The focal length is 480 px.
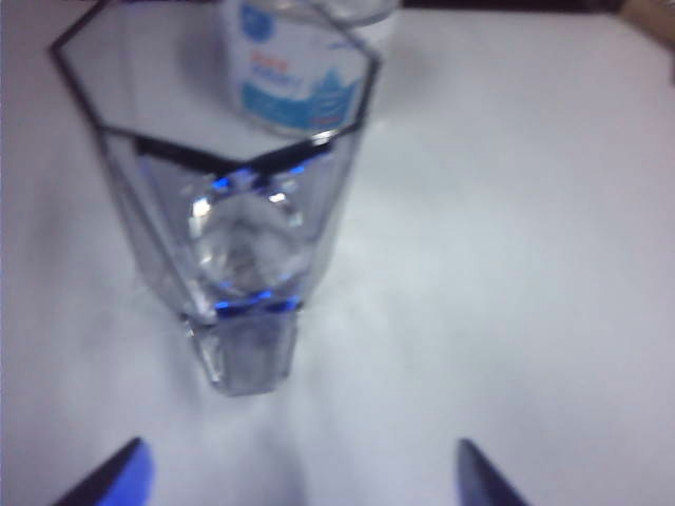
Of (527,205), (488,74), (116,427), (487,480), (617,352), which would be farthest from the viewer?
(488,74)

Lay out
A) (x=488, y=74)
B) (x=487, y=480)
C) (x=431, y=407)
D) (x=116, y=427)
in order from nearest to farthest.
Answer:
(x=487, y=480) < (x=116, y=427) < (x=431, y=407) < (x=488, y=74)

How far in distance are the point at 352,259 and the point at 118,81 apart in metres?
0.169

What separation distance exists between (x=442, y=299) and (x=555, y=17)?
31.0cm

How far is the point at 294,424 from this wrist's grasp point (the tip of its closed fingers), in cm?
8.2

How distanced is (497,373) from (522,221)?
0.090m

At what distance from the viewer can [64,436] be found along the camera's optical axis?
159mm

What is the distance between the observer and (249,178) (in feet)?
0.339

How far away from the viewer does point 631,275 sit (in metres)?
0.239

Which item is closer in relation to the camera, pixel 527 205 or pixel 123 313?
pixel 123 313

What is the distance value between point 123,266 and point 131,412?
0.205 ft

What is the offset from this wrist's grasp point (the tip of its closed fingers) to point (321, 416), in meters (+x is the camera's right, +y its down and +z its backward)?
(0.000, 0.022, -0.080)

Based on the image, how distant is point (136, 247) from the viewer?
0.206 metres

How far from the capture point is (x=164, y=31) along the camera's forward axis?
301 mm

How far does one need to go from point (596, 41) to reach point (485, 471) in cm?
40.2

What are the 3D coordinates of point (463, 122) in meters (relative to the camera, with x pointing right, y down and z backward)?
(0.071, -0.080, -0.293)

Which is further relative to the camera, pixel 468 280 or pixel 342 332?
pixel 468 280

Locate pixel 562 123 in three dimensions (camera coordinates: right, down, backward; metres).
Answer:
(0.138, -0.083, -0.308)

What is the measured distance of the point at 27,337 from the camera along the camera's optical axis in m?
0.176

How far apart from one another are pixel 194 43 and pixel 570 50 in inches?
10.80

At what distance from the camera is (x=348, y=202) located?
0.239m

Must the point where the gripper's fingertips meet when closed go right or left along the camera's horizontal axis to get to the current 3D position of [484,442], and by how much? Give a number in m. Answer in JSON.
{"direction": "right", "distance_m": 0.061}

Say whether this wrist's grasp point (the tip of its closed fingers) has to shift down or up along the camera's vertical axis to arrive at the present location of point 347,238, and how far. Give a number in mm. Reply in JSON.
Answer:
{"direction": "up", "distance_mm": 45}

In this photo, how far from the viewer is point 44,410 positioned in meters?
0.163

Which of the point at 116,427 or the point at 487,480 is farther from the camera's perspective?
the point at 116,427

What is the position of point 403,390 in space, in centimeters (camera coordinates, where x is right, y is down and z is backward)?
(2.2, 5.3, -18.6)

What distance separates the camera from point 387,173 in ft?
0.841
